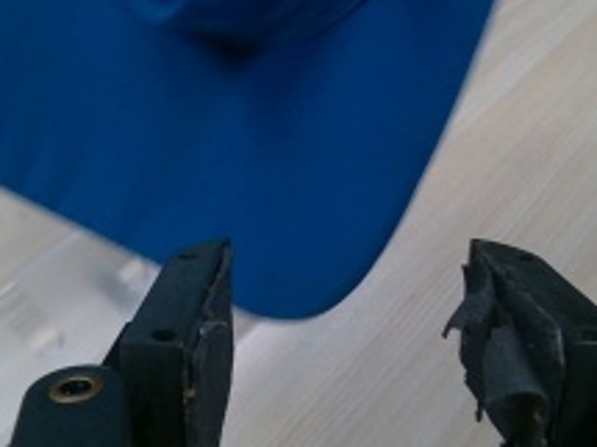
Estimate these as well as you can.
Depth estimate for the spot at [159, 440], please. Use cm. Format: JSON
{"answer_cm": 7.2}
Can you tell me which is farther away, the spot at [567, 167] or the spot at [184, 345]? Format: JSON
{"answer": "spot at [567, 167]"}
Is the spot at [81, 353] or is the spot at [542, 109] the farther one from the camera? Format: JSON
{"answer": "spot at [542, 109]"}
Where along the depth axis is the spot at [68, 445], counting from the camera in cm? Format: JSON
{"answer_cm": 5.9}
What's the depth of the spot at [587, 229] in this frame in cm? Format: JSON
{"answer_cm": 27.4}
